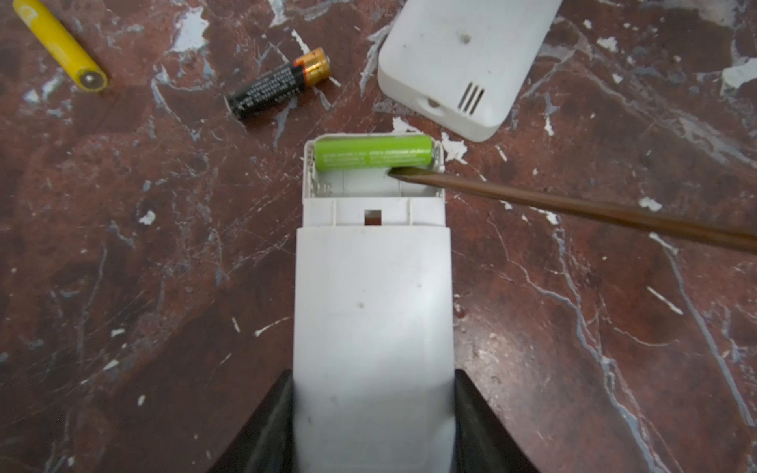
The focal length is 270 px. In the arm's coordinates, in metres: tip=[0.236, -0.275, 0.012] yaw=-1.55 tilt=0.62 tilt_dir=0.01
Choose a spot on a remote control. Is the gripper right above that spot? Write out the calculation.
Remote control: pixel (373, 306)
Where the gripper would land: (374, 389)
Offset right in the image ≈ 0.000 m
Offset up in the image ≈ 0.027 m
Image right, in the arm's axes = (cos(yaw), sin(yaw)) = (cos(-1.55), sin(-1.55)) = (0.021, -1.000)
Image up, in the arm's axes = (-sin(yaw), cos(yaw)) = (1.000, 0.021)
Move = offset right × image right + offset up × image up = 0.000 × (0.021, -1.000) + 0.027 × (1.000, 0.021) = (0.027, 0.001) m
New position = tip + move = (0.236, -0.275) + (0.027, 0.001) = (0.263, -0.274) m
Length of the move = √(0.027² + 0.001²) = 0.027 m
Lined up (within 0.02 m)? 0.027 ≥ 0.02, so no
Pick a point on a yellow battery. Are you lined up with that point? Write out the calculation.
Yellow battery: pixel (61, 47)
Where the gripper would land: (374, 389)
Offset right in the image ≈ -0.124 m
Offset up in the image ≈ 0.122 m
Image right, in the arm's axes = (cos(yaw), sin(yaw)) = (cos(-1.55), sin(-1.55)) = (0.021, -1.000)
Image up, in the arm's axes = (-sin(yaw), cos(yaw)) = (1.000, 0.021)
Move = offset right × image right + offset up × image up = -0.124 × (0.021, -1.000) + 0.122 × (1.000, 0.021) = (0.119, 0.127) m
New position = tip + move = (0.236, -0.275) + (0.119, 0.127) = (0.355, -0.148) m
Length of the move = √(0.119² + 0.127²) = 0.174 m
Lined up (within 0.02 m)? 0.174 ≥ 0.02, so no
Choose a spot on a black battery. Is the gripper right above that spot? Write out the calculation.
Black battery: pixel (278, 84)
Where the gripper would land: (374, 389)
Offset right in the image ≈ -0.037 m
Offset up in the image ≈ 0.106 m
Image right, in the arm's axes = (cos(yaw), sin(yaw)) = (cos(-1.55), sin(-1.55)) = (0.021, -1.000)
Image up, in the arm's axes = (-sin(yaw), cos(yaw)) = (1.000, 0.021)
Move = offset right × image right + offset up × image up = -0.037 × (0.021, -1.000) + 0.106 × (1.000, 0.021) = (0.105, 0.039) m
New position = tip + move = (0.236, -0.275) + (0.105, 0.039) = (0.341, -0.236) m
Length of the move = √(0.105² + 0.039²) = 0.112 m
Lined up (within 0.02 m)? 0.112 ≥ 0.02, so no
